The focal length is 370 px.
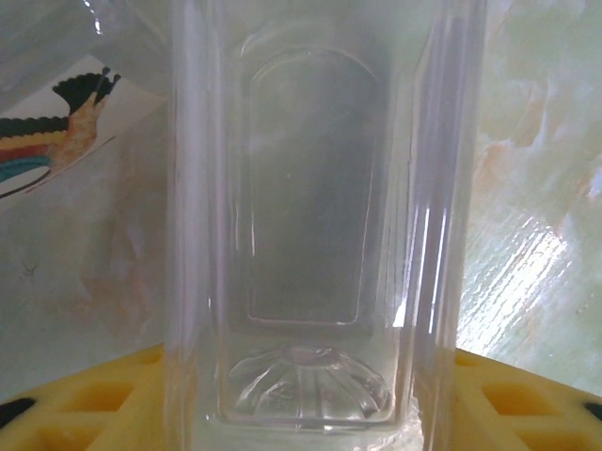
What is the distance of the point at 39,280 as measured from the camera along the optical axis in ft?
0.389

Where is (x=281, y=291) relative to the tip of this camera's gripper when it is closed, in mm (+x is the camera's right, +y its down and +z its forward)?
(-7, -9, 22)

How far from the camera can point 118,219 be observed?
117 millimetres

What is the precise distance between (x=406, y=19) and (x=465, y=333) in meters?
0.100

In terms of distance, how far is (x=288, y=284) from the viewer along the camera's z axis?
11.7cm

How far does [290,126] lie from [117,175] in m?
0.057

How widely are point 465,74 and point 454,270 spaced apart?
6.1 centimetres

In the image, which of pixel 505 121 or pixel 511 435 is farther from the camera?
pixel 505 121

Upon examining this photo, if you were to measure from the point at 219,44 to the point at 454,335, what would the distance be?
0.118 m

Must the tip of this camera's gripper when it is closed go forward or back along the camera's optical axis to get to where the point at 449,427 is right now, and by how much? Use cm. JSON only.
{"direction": "back", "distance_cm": 2.2}

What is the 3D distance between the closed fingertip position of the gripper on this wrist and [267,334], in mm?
26

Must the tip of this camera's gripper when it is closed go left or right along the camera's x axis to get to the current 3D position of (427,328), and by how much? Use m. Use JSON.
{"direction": "right", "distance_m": 0.039}

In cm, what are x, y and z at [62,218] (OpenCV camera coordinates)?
(-7.6, -0.2, 11.7)

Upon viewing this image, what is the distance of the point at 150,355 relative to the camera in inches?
3.24

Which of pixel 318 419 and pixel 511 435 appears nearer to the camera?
pixel 511 435

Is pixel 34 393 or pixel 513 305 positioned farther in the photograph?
pixel 513 305

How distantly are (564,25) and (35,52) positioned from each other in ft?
0.534

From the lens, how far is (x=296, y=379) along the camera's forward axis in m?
0.118

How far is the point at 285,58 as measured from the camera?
0.113 m

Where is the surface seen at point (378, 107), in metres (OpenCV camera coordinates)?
(0.024, -0.036, 0.114)

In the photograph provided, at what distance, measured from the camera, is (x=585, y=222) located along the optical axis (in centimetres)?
11.6

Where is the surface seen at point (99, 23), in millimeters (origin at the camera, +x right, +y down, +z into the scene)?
(-62, -62, 113)

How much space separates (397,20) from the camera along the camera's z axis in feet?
0.368

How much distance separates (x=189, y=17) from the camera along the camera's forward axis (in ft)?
0.369

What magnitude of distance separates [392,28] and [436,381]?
100 mm
